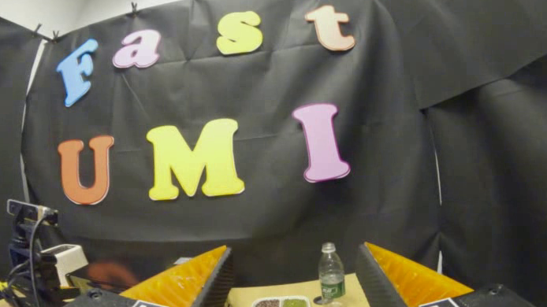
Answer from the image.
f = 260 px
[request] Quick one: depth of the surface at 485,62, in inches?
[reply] 19.1 inches or so.
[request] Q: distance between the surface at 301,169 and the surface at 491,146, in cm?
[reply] I'd say 63.7 centimeters.
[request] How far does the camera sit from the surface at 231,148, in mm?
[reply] 897 millimeters or so.
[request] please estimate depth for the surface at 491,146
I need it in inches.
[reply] 21.2 inches, roughly.
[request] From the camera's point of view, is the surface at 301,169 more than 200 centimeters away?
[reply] no
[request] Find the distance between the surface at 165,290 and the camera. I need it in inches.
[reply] That's 3.6 inches.
